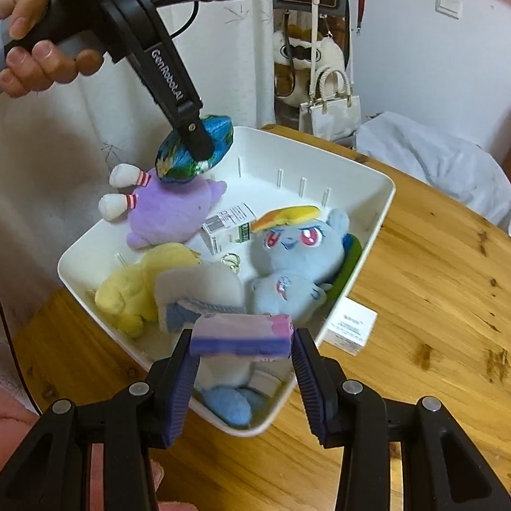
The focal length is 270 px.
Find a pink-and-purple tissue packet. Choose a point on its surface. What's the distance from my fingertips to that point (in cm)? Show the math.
Where the fingertips would meet: pixel (249, 338), depth ≈ 12.9 cm
Pink-and-purple tissue packet: pixel (242, 329), depth ≈ 10.7 cm
Forward = object depth - fingertip depth = 10.7 - 12.9 = -2.2 cm
Right of the fingertips ≈ -0.3 cm
Down from the fingertips ≈ -1.0 cm
Straight-line distance = √(forward² + right² + down²) = √((-2.2)² + (-0.3)² + (-1.0)²) = 2.4 cm
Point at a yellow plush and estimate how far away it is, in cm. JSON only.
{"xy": [137, 290], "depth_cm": 24.3}
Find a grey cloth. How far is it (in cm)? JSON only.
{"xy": [432, 162], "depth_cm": 55.5}
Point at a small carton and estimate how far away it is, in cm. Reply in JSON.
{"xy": [229, 228], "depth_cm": 30.6}
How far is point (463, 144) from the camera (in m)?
0.543
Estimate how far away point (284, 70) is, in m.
0.638
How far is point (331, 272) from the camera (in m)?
0.243
